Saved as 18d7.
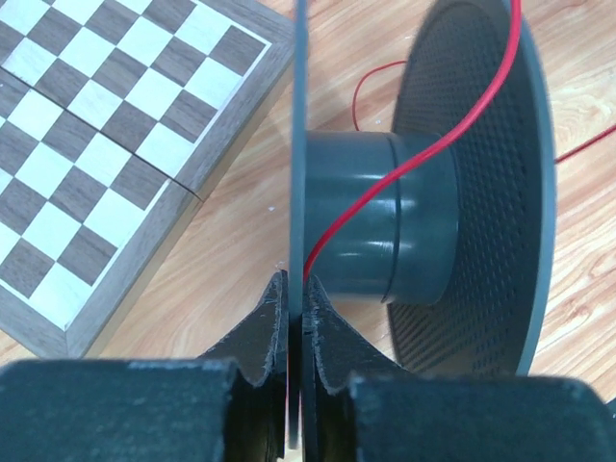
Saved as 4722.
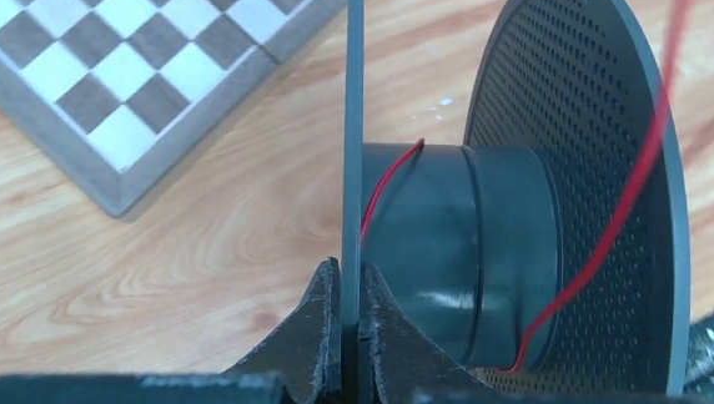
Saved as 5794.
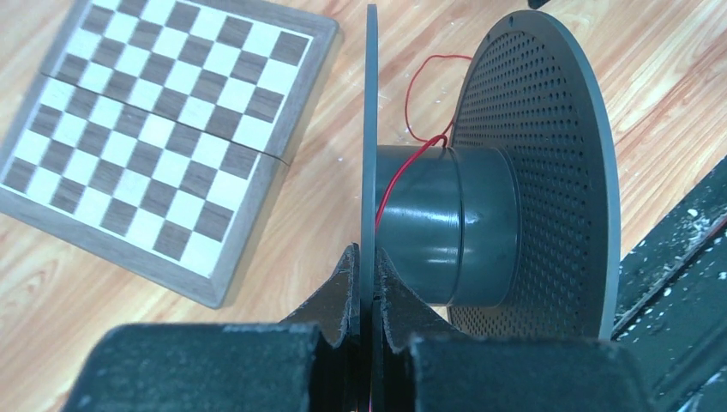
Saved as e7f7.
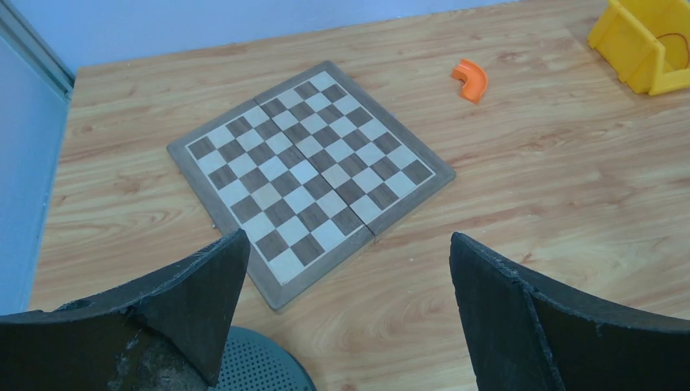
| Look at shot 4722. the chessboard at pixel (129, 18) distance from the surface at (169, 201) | 12.3 centimetres. |
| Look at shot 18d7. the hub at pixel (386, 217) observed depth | 16.1 centimetres. |
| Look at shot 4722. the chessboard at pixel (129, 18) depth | 35.2 centimetres. |
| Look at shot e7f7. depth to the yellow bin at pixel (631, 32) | 54.3 centimetres. |
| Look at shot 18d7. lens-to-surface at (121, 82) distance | 29.2 centimetres. |
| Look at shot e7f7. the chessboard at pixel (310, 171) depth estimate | 46.7 centimetres. |
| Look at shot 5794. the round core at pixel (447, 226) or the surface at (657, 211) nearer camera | The round core at pixel (447, 226). |
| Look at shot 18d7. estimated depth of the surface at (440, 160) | 16.2 centimetres. |
